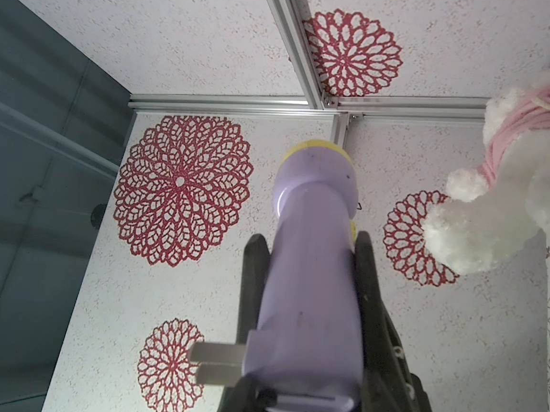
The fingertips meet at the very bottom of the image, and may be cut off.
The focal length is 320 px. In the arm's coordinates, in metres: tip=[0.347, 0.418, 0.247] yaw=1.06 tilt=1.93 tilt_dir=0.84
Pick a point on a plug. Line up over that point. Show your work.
Plug: at (214, 364)
Going straight down, the gripper lands at: (318, 398)
Gap right in the image: about -0.003 m
Gap up in the image: about -0.004 m
Image right, in the arm's axes = (cos(yaw), sin(yaw)) = (cos(1.06), sin(1.06)) = (0.489, 0.872)
Image up, in the arm's axes = (-sin(yaw), cos(yaw)) = (-0.872, 0.489)
Move = gap right * image right + gap up * image up = -0.003 * (0.489, 0.872) + (-0.004) * (-0.872, 0.489) = (0.002, -0.005) m
Goal = tip + move = (0.347, 0.418) + (0.002, -0.005) = (0.349, 0.413) m
Length of the move = sqrt(0.002^2 + (-0.005)^2) = 0.005 m
Lined up already (within 0.02 m)? 0.005 < 0.02, so yes
